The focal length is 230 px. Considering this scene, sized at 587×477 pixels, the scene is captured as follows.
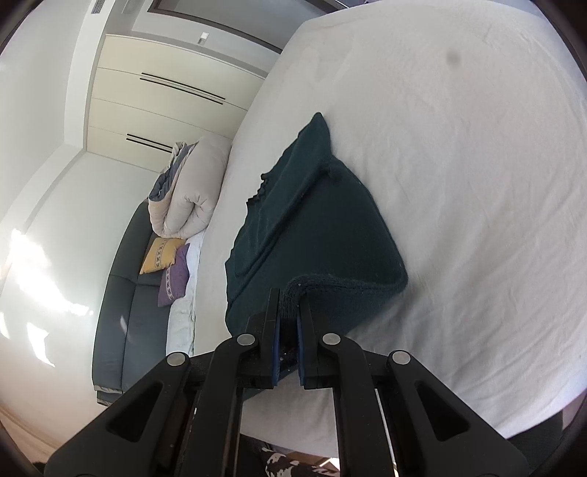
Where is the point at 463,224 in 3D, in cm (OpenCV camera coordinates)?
(15.5, -0.9, 14.7)

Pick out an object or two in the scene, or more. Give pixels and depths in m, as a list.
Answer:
- dark headboard (121, 294): 1.571 m
- sheet (458, 183): 0.156 m
- rolled beige duvet (191, 190): 1.220 m

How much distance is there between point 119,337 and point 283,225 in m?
1.905

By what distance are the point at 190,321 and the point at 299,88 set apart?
1321mm

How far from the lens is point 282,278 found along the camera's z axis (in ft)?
1.265

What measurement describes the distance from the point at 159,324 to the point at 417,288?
195.4 cm

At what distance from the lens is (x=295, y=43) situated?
2.563 ft

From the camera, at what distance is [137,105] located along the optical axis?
1.916 meters

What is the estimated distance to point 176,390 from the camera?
5.2cm

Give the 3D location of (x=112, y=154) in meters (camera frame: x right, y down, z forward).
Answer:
(-2.339, -1.113, 2.315)

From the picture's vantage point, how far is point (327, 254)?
301 millimetres

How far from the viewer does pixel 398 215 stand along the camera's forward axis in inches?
8.74

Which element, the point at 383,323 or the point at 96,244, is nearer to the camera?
the point at 383,323

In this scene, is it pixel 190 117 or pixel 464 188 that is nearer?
pixel 464 188

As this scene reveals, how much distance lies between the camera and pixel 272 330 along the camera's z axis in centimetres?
8.8

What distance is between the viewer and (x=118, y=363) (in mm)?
1280

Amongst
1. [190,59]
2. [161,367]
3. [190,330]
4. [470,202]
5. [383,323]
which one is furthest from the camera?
[190,59]

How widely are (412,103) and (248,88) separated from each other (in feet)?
7.779
